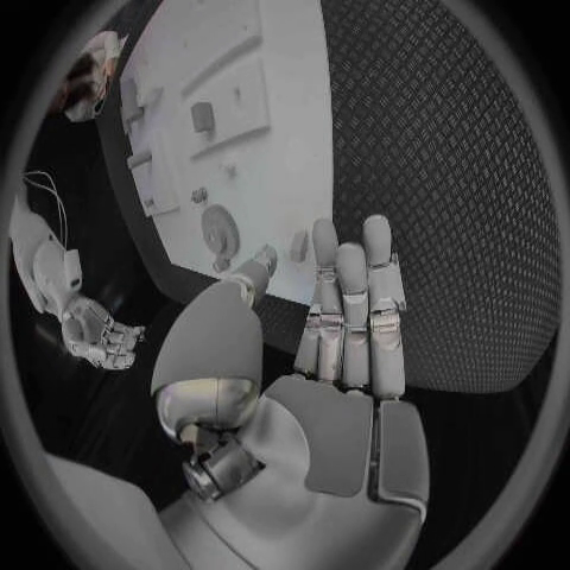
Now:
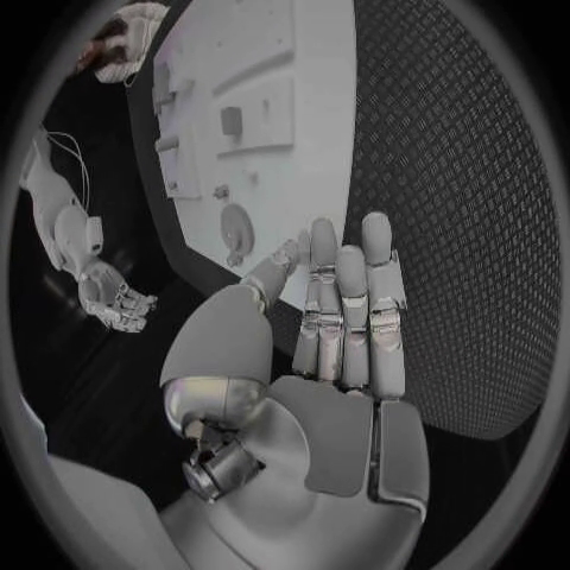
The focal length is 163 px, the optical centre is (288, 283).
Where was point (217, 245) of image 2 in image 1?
[202, 253]
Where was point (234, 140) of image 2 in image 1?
[207, 137]
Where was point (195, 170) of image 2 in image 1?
[170, 179]
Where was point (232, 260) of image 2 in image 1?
[219, 265]
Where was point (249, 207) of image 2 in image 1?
[230, 204]
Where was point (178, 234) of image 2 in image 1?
[161, 253]
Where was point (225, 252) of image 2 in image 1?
[210, 258]
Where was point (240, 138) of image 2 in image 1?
[213, 133]
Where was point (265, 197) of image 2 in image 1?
[245, 190]
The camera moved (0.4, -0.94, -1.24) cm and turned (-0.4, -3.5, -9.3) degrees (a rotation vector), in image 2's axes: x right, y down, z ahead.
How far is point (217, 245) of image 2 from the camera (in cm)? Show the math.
Same point in image 1: (202, 253)
Lens distortion: too large to triangulate
Depth ≈ 28.8 cm
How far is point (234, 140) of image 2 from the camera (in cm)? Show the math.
Same point in image 1: (207, 137)
Lens distortion: too large to triangulate
Depth ≈ 15.2 cm
